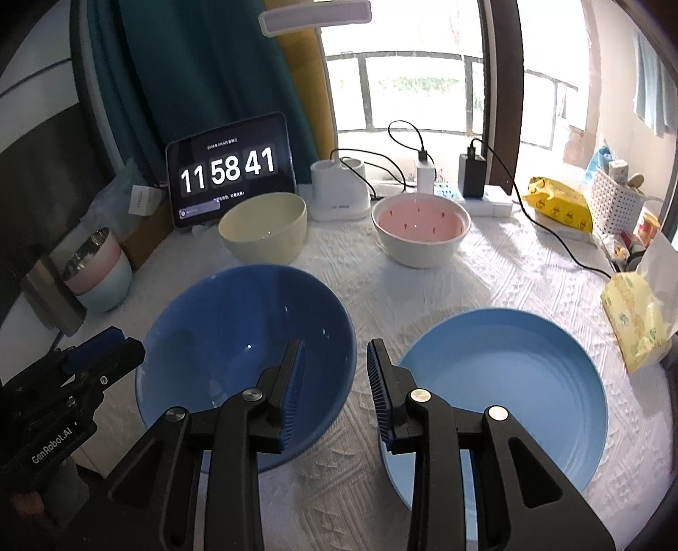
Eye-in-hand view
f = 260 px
<question>Tell me the distance from the viewpoint to point (377, 290).</question>
<answer>29.1 cm</answer>
<question>Of point (208, 280) and point (524, 166), which lies nearer to the camera?</question>
<answer>Point (208, 280)</answer>
<question>Which has more distance from the camera: point (476, 129) or point (218, 107)?</question>
<answer>Point (476, 129)</answer>
<question>Less than 20 cm between the lens and point (301, 122)?</question>
<answer>No</answer>
<question>What distance is point (510, 118) from the camera at?</question>
<answer>36.4 cm</answer>
<question>Point (377, 290) is how far from point (524, 166)?</question>
<answer>178.3 cm</answer>
